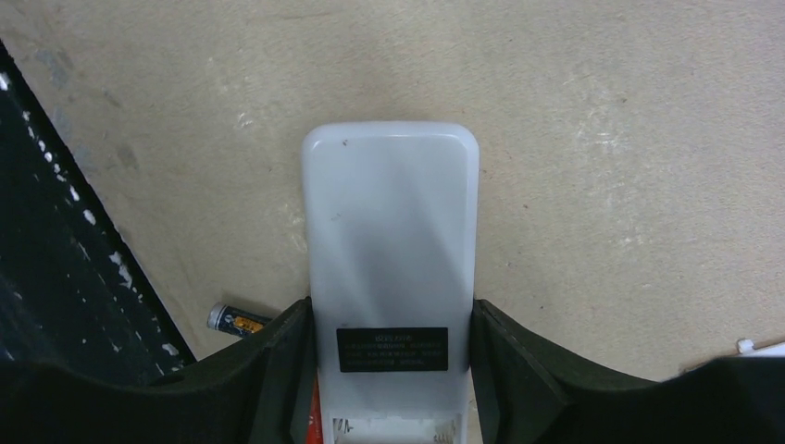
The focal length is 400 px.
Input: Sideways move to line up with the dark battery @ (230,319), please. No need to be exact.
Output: Left: 0.06 m.
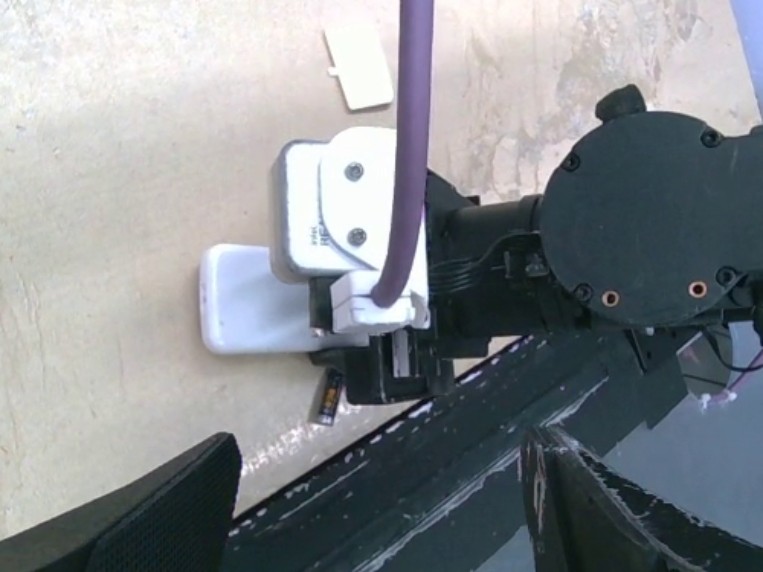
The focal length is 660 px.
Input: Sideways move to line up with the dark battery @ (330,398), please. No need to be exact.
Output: Left: 0.04 m.
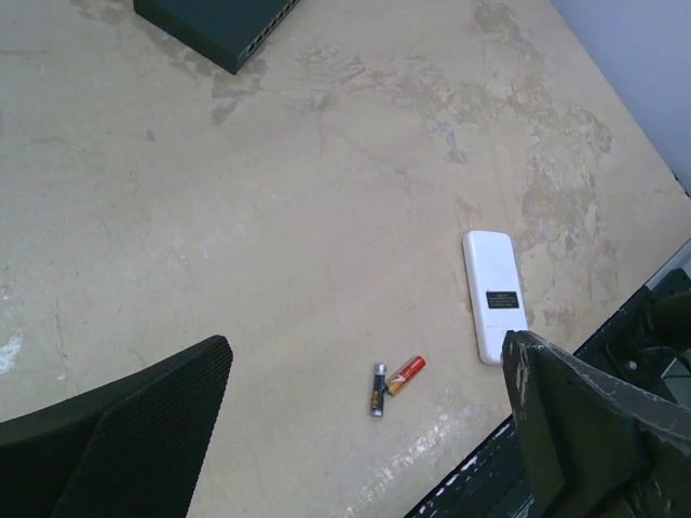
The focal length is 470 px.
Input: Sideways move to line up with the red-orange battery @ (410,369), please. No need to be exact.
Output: Right: 0.02 m.
